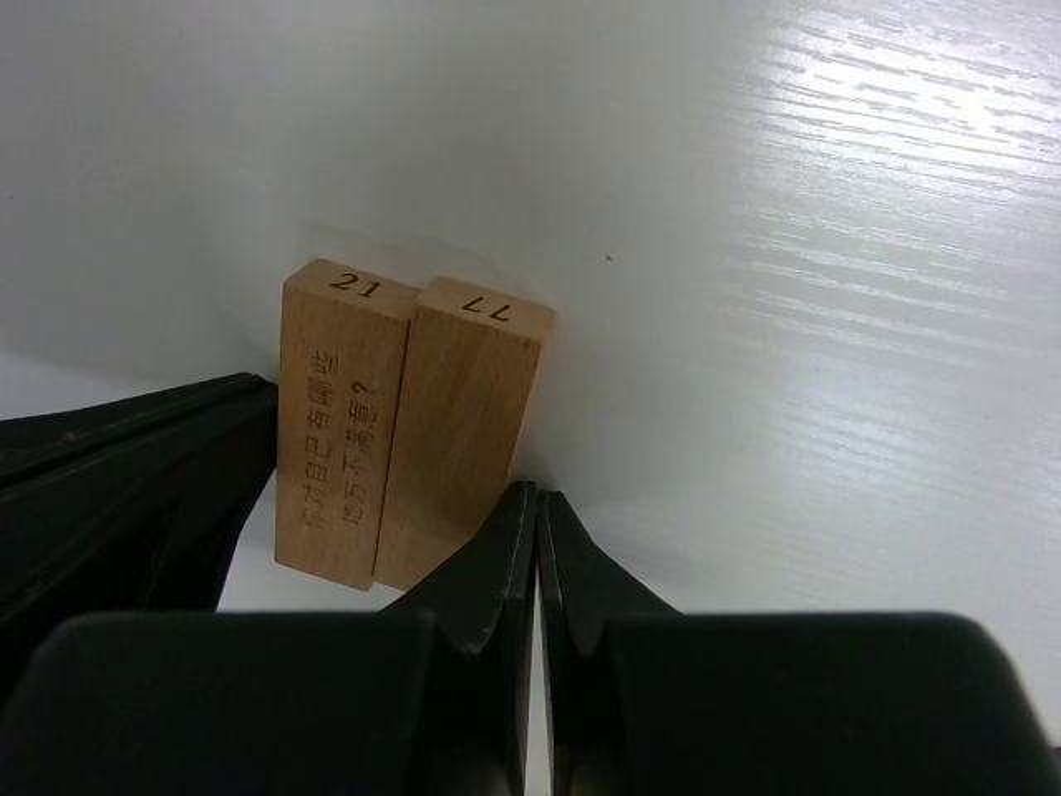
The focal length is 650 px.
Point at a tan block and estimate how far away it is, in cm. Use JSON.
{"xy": [348, 315], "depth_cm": 11.8}
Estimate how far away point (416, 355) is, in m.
0.119
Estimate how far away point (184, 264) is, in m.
0.135
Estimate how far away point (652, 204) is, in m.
0.114
